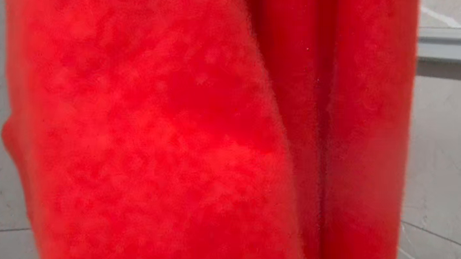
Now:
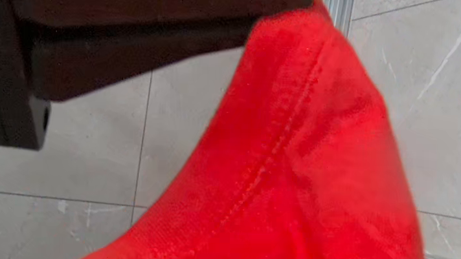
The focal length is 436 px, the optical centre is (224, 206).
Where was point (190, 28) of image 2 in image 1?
moved
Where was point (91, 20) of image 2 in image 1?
moved
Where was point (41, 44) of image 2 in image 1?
moved
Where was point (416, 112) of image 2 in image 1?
out of view
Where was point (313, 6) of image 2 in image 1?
moved
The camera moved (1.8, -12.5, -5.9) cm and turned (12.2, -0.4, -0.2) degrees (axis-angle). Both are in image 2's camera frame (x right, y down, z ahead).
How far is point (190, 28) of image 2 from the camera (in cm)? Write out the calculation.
Same point in image 1: it moved, so can't triangulate
Depth by eye ~ 11.7 cm
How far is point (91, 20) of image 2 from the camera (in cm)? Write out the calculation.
Same point in image 1: it moved, so can't triangulate
Depth by eye ~ 10.1 cm
